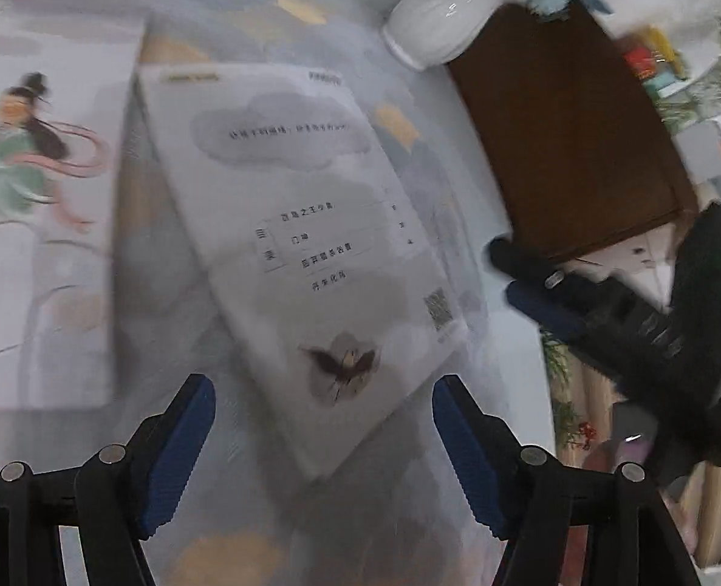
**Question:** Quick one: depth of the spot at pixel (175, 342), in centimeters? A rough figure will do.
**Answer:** Estimated at 13 cm.

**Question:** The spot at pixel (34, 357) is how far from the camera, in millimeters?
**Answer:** Around 92 mm.

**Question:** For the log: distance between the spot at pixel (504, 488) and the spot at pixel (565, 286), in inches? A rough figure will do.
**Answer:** Estimated: 4 in.

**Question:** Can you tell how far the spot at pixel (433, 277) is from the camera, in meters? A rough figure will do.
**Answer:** It's roughly 0.26 m from the lens.

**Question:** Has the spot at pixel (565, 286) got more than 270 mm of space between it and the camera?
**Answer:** No.

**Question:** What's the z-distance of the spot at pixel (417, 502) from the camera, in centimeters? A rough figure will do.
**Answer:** That's 20 cm.

